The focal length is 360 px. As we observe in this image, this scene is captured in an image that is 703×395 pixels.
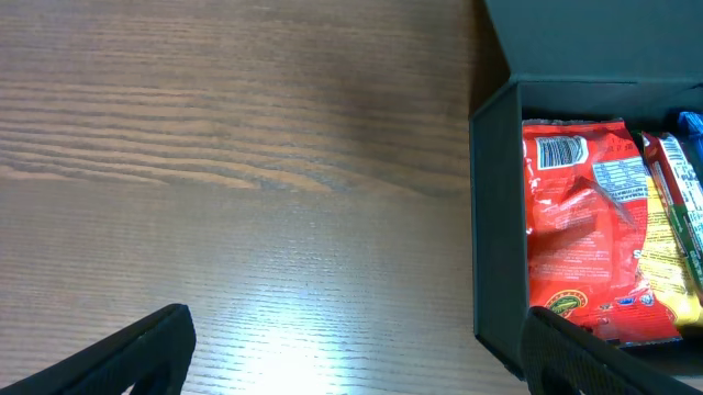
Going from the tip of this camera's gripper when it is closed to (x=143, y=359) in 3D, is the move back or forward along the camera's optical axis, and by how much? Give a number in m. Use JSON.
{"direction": "back", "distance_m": 0.020}

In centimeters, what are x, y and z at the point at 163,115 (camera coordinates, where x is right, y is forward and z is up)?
(-15.8, 29.3, 6.9)

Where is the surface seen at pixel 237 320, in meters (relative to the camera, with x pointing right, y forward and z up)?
(-0.093, 0.284, -0.097)

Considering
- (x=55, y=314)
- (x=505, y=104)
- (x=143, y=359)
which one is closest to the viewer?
(x=143, y=359)

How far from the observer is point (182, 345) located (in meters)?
0.092

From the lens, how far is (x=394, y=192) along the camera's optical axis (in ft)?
0.961

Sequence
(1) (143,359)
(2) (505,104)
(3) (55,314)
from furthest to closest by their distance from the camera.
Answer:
(3) (55,314) > (2) (505,104) > (1) (143,359)

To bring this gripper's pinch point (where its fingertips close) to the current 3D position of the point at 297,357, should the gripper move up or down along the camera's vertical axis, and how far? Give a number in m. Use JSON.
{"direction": "down", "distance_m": 0.092}

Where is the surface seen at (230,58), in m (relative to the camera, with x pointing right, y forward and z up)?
(-0.104, 0.297, 0.118)

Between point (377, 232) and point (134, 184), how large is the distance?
0.662 feet

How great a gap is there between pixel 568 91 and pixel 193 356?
13.18 inches

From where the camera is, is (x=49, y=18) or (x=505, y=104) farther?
(x=49, y=18)

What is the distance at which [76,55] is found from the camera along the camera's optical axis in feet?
0.968

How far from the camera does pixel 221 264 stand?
0.287 meters

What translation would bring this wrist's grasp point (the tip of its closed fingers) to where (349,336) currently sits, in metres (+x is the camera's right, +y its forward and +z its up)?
(-0.003, 0.190, -0.076)

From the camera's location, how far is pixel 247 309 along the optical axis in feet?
0.935

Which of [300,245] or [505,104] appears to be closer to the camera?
[505,104]

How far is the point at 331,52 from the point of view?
29.9 cm

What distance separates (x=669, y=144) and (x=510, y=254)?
14.4cm

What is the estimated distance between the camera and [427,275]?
0.289 meters

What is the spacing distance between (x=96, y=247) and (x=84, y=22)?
189mm

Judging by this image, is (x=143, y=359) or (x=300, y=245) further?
(x=300, y=245)

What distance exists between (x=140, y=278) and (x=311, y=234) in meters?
0.142

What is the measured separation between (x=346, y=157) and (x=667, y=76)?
0.218 meters

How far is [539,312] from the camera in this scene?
0.088 m

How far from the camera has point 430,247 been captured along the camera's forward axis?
0.954 ft

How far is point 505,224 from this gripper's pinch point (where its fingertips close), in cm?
16.1
